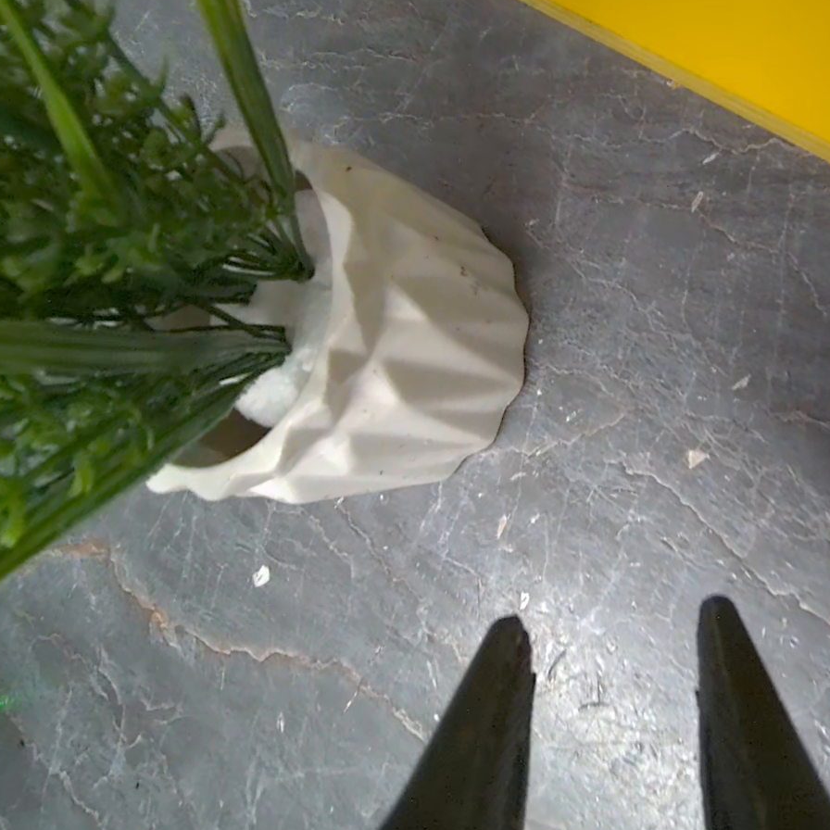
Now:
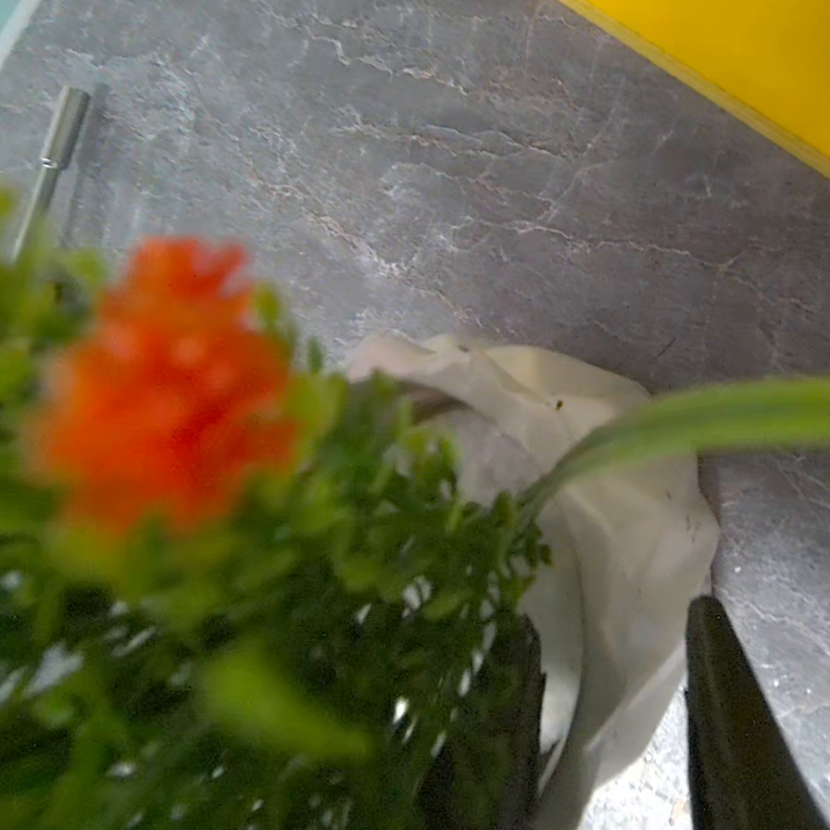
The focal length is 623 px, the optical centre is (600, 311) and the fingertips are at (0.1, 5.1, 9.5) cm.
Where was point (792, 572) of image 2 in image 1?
[578, 335]
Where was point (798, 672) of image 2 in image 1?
[583, 407]
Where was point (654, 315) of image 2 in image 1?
[480, 165]
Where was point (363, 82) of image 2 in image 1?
[267, 28]
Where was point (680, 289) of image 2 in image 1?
[497, 142]
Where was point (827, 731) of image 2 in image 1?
[603, 445]
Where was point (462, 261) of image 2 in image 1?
[341, 151]
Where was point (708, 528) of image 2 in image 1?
[514, 310]
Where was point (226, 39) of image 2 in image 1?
[162, 12]
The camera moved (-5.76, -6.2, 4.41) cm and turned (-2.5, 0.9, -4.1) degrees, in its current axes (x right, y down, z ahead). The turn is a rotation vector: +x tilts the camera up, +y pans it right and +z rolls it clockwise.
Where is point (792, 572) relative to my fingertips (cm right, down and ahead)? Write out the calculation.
In image 1: (578, 335)
Lens distortion: small
With the camera's turn undone = (578, 335) rotated by (2.5, -0.9, 4.1) degrees = (568, 306)
Disparity in y = 306 - 572 = -266 px
Pixels from centre = 306 - 311 = -5 px
Depth = (focal length * move down - pixels from centre * move ahead) / disparity = (623 * (-6.2) - (-5) * 4.41) / (-266) = (-3862.6 - (-22.05)) / (-266) = -3840.55 / (-266) = 14.4 cm
Right of the camera ~ 4.4 cm
Down from the camera ~ 5.6 cm
Offset = (right, down, depth) - fingertips = (4.4, 5.6, 14.4) - (0.1, 5.1, 9.5) = (4.3, 0.5, 4.9) cm
Would the fingertips close on that exact spot? no
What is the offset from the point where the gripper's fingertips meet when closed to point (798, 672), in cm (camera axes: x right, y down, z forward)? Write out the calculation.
In image 1: (583, 407)
Lens distortion: small
With the camera's turn undone = (583, 407) rotated by (2.5, -0.9, 4.1) degrees = (568, 378)
Disparity in y = 378 - 672 = -294 px
Pixels from centre = 378 - 311 = 67 px
Depth = (focal length * move down - pixels from centre * move ahead) / disparity = (623 * (-6.2) - 67 * 4.41) / (-294) = (-3862.6 - 295.47) / (-294) = -4158.07 / (-294) = 14.1 cm
Right of the camera ~ 4.5 cm
Down from the camera ~ 7.6 cm
Offset = (right, down, depth) - fingertips = (4.5, 7.6, 14.1) - (0.1, 5.1, 9.5) = (4.4, 2.5, 4.6) cm
Would the fingertips close on that exact spot? no
